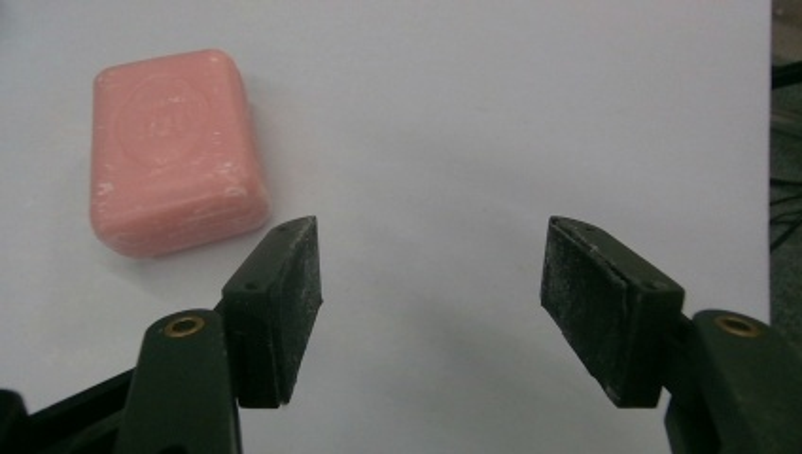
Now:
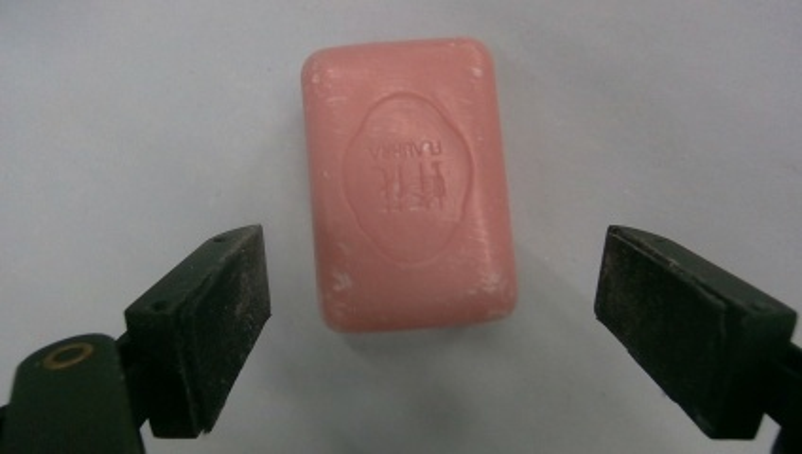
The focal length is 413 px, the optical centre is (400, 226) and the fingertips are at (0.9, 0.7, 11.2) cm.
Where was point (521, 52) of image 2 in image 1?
[278, 77]
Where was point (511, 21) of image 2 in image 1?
[270, 64]
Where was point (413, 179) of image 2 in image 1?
[166, 119]
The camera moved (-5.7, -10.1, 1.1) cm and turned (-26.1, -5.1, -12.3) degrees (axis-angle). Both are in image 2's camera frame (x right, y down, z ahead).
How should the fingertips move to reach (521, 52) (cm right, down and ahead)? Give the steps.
In image 1: (278, 77)
Lens distortion: small
Corrected for the turn = (278, 77) rotated by (26.1, 5.1, 12.3) degrees = (351, -223)
Disparity in y = -223 - 52 = -275 px
Pixels from centre = -223 - 226 = -449 px
Depth = (focal length · move down - pixels from centre · move ahead) / disparity = (413 · (-10.1) - (-449) · 1.1) / (-275) = (-4171.3 - (-493.9)) / (-275) = -3677.4 / (-275) = 13.4 cm
Right of the camera = (x - centre x) · depth / focal length = (521 - 400) · 13.4 / 413 = 3.9 cm
Down from the camera = (y - centre y) · depth / focal length = (52 - 226) · 13.4 / 413 = -5.6 cm
From the fingertips = (right, down, depth) - fingertips = (3.9, -5.6, 13.4) - (0.9, 0.7, 11.2) = (3.0, -6.3, 2.2) cm
If I closed now, would that point be between the fingertips? no
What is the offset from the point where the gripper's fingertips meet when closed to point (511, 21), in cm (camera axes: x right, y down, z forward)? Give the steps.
In image 1: (270, 64)
Lens distortion: small
Corrected for the turn = (270, 64) rotated by (26.1, 5.1, 12.3) degrees = (343, -249)
Disparity in y = -249 - 21 = -270 px
Pixels from centre = -249 - 226 = -475 px
Depth = (focal length · move down - pixels from centre · move ahead) / disparity = (413 · (-10.1) - (-475) · 1.1) / (-270) = (-4171.3 - (-522.5)) / (-270) = -3648.8 / (-270) = 13.5 cm
Right of the camera = (x - centre x) · depth / focal length = (511 - 400) · 13.5 / 413 = 3.6 cm
Down from the camera = (y - centre y) · depth / focal length = (21 - 226) · 13.5 / 413 = -6.7 cm
From the fingertips = (right, down, depth) - fingertips = (3.6, -6.7, 13.5) - (0.9, 0.7, 11.2) = (2.7, -7.4, 2.3) cm
If I closed now, would that point be between the fingertips? no
